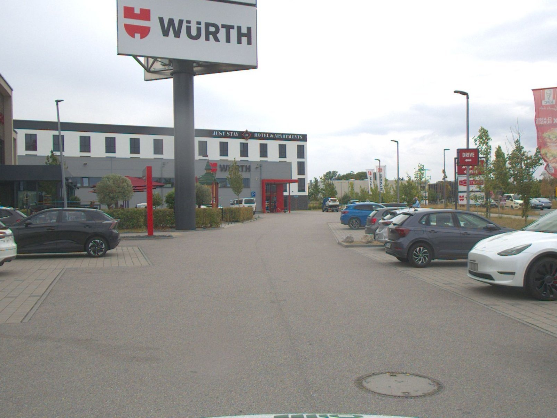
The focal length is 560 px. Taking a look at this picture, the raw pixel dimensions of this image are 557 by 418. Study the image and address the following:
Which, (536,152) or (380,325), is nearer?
(380,325)

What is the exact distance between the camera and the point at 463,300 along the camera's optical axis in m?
9.35

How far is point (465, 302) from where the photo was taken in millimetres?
9138

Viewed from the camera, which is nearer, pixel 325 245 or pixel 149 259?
pixel 149 259

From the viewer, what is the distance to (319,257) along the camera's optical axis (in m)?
17.3

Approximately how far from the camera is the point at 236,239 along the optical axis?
26125 mm

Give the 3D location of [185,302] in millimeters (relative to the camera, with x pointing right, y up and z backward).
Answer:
(-1529, -1464, -9248)

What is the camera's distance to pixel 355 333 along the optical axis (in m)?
6.94

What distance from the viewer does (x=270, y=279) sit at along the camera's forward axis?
1229 cm

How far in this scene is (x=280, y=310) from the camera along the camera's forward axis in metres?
8.52

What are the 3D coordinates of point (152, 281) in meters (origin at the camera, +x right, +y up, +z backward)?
(-2.66, -1.46, -11.93)

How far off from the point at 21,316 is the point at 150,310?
6.00ft

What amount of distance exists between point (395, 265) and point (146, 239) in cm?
1444

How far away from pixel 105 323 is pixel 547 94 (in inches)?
907

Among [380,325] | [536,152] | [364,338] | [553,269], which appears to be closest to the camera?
[364,338]

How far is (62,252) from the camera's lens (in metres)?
17.6

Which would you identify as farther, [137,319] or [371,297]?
[371,297]

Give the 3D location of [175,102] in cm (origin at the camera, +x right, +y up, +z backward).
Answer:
(-603, 596, -3319)

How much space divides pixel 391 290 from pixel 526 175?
2036 centimetres

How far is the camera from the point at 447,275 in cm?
1270

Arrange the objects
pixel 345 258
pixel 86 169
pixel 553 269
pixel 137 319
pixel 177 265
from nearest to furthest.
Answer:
pixel 137 319
pixel 553 269
pixel 177 265
pixel 345 258
pixel 86 169

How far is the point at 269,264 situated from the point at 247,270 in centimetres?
143

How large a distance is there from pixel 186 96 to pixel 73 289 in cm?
2364
